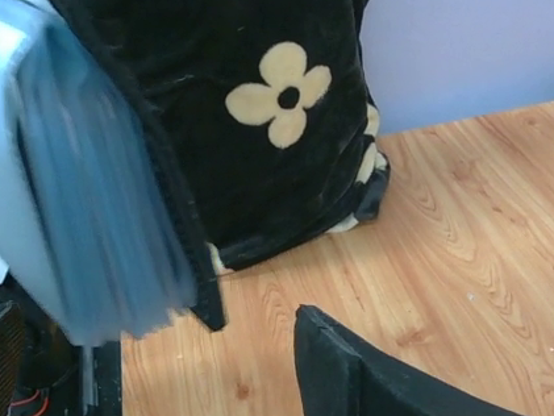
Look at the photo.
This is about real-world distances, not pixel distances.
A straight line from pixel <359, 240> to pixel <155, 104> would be twenty-nine centimetres long.
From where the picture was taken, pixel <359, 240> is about sixty-six centimetres away.
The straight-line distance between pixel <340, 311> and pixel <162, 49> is thirty-one centimetres.
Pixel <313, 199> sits sixty-one centimetres from the camera.
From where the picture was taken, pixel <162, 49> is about forty-six centimetres away.
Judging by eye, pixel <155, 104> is fifty centimetres from the camera.
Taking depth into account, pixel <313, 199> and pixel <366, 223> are ten centimetres apart.
